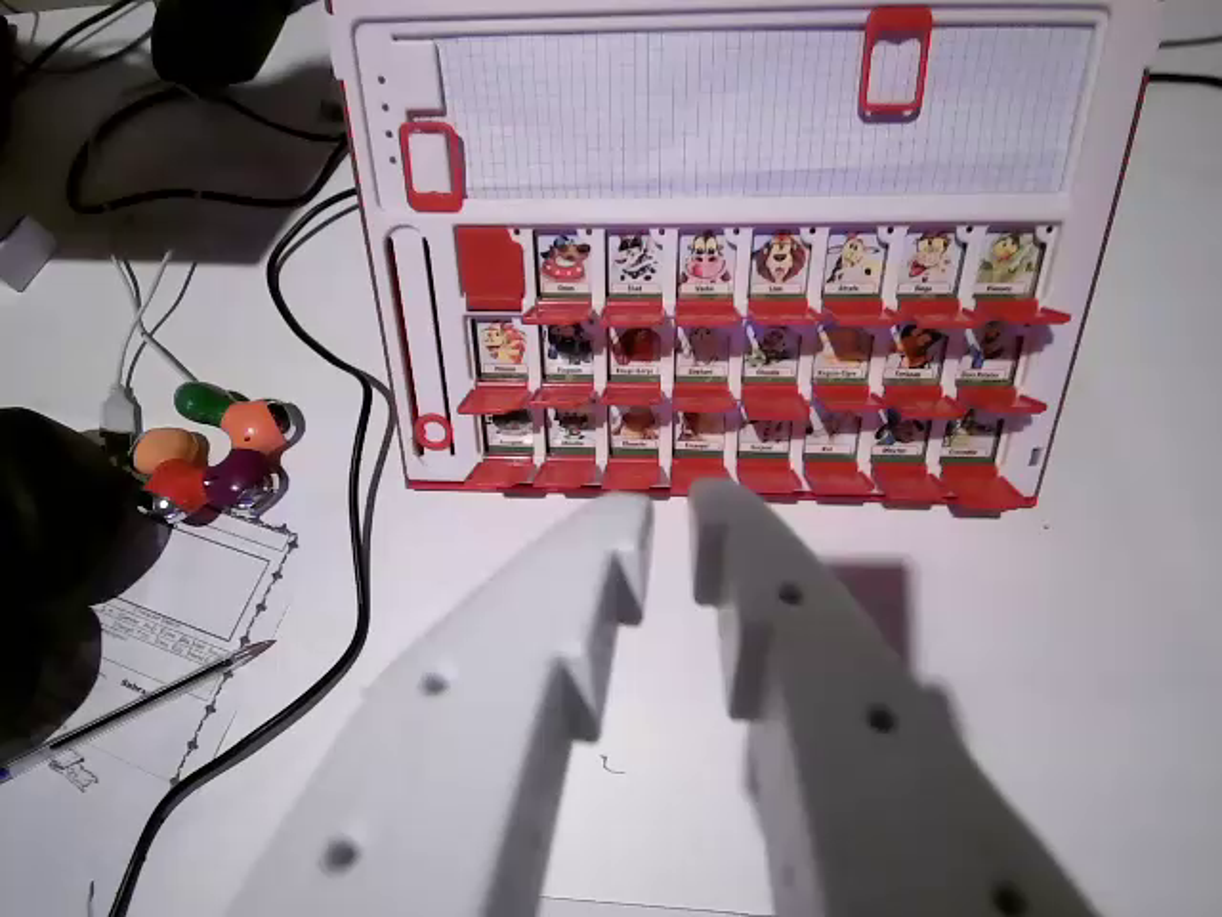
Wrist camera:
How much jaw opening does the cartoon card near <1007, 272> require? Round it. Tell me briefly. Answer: It's about 1 inch across.
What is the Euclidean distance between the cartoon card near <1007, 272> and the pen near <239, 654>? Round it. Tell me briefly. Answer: They're about 15 inches apart.
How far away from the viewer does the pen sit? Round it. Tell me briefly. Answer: 13 inches or so.
